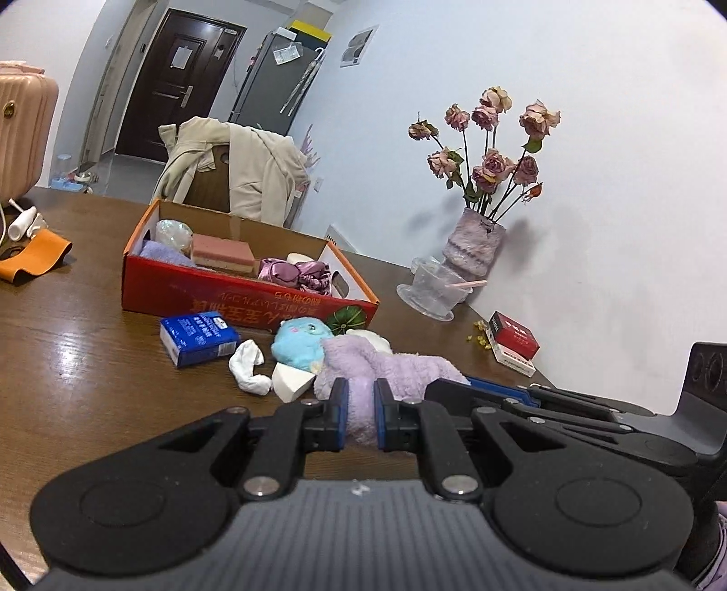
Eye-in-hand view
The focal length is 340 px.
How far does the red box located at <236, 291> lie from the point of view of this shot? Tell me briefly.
14.1 inches.

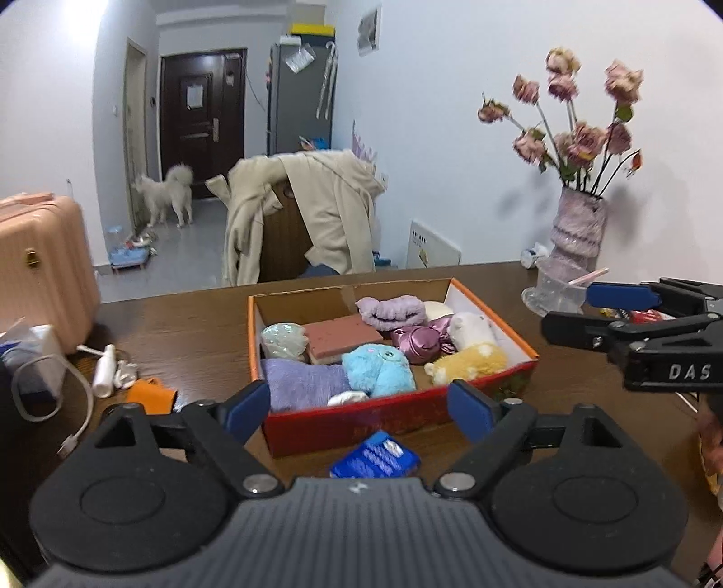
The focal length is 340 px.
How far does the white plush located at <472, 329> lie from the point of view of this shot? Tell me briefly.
16.5 inches.

